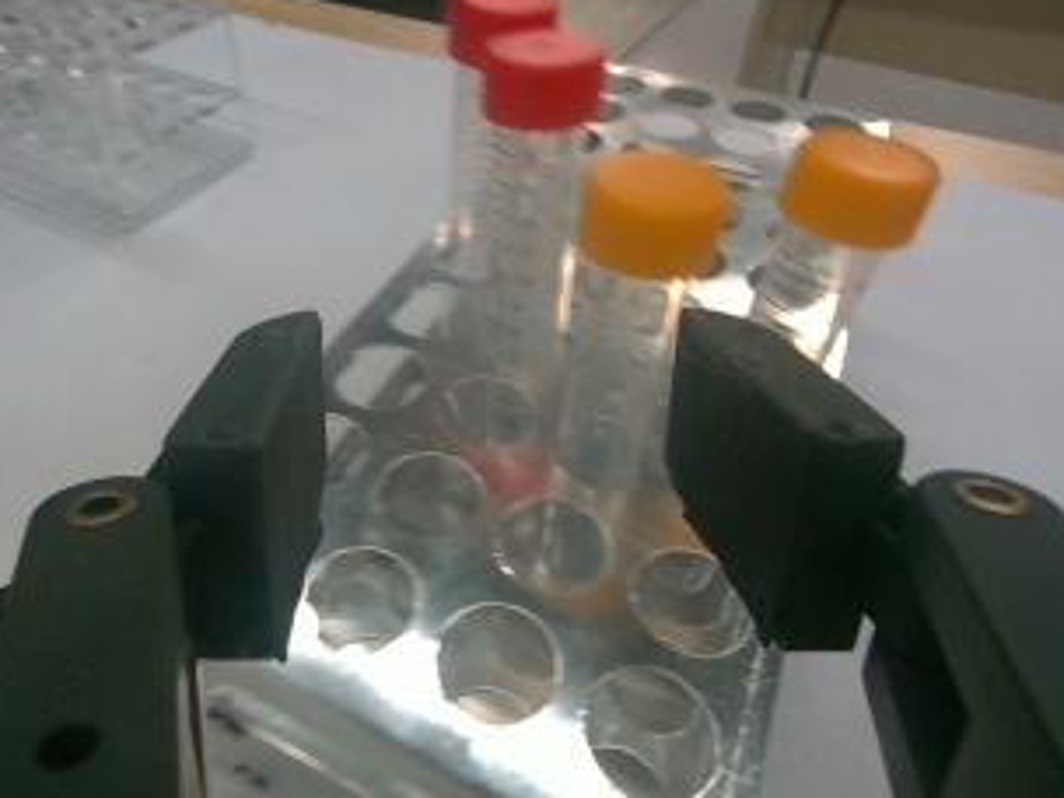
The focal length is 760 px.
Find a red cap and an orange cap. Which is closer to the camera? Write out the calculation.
Red cap: pixel (498, 1), depth ≈ 13.9 cm
Orange cap: pixel (862, 180), depth ≈ 11.1 cm
Comparison: 11.1 < 13.9
Answer: orange cap
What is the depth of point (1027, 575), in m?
0.06
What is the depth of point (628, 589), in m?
0.12
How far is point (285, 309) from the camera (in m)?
0.29
